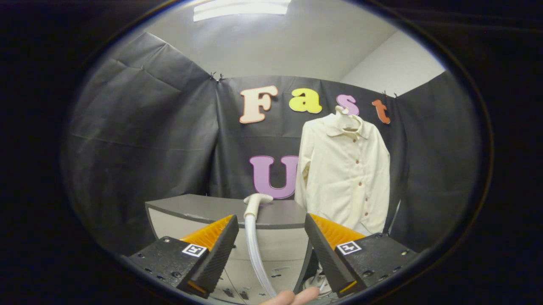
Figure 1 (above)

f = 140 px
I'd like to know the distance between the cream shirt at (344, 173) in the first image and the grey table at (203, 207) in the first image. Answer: roughly 51.1 cm
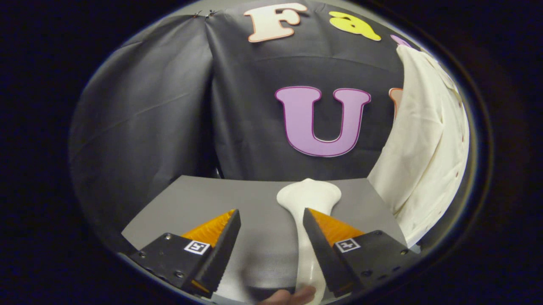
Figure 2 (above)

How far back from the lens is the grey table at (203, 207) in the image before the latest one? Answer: Its depth is about 38.1 cm.
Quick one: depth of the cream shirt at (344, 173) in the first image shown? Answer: About 47.3 cm from the camera.
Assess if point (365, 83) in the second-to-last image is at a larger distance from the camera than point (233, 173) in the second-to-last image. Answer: yep
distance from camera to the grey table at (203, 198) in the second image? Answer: About 25.5 cm.
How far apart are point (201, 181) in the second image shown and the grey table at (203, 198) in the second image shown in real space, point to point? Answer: 7.8 cm
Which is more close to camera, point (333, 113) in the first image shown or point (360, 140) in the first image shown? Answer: Point (360, 140) in the first image shown is closest.
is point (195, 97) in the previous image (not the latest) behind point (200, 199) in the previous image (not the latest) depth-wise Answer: yep
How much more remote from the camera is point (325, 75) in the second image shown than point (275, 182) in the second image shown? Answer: Approximately 6.2 cm.
